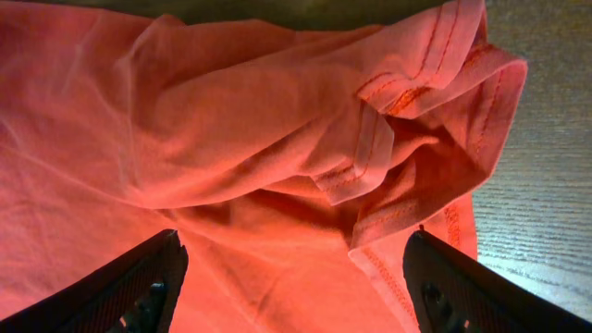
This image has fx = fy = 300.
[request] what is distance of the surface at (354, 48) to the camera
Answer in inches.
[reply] around 4.9 in
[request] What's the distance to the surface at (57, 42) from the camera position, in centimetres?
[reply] around 19.5 cm
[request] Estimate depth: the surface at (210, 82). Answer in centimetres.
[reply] around 14.5 cm
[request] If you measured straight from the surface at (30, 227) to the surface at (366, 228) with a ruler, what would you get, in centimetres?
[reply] around 26.7 cm
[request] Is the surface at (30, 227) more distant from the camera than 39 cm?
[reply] no
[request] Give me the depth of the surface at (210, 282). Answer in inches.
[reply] around 8.4 in
